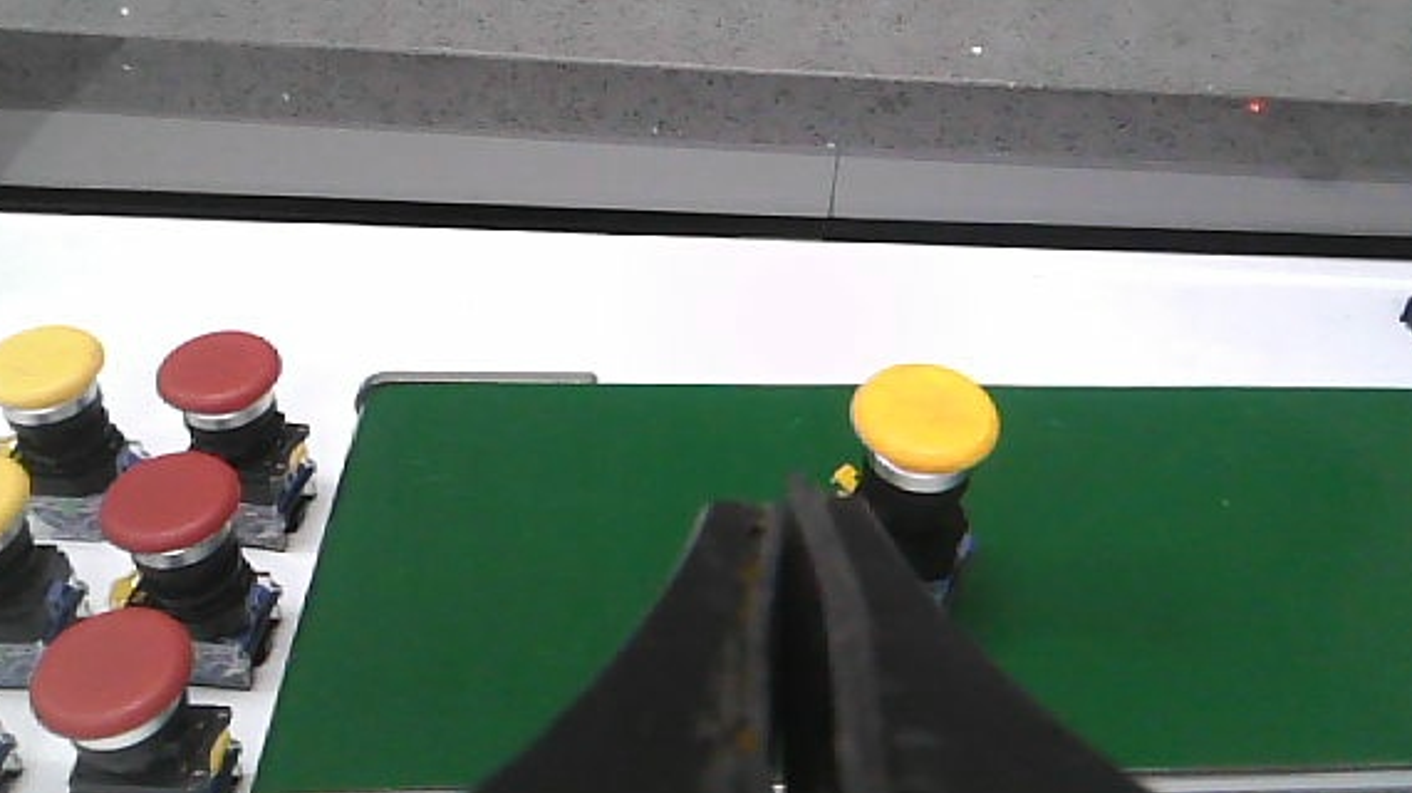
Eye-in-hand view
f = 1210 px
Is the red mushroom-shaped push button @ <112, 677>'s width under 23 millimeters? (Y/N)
N
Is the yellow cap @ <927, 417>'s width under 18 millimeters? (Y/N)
N
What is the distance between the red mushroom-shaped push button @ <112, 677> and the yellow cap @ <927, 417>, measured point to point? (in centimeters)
22 centimeters
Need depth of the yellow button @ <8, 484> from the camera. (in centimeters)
36 centimeters
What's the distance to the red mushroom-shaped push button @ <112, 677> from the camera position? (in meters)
0.31 meters
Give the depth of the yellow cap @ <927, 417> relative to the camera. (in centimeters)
31 centimeters
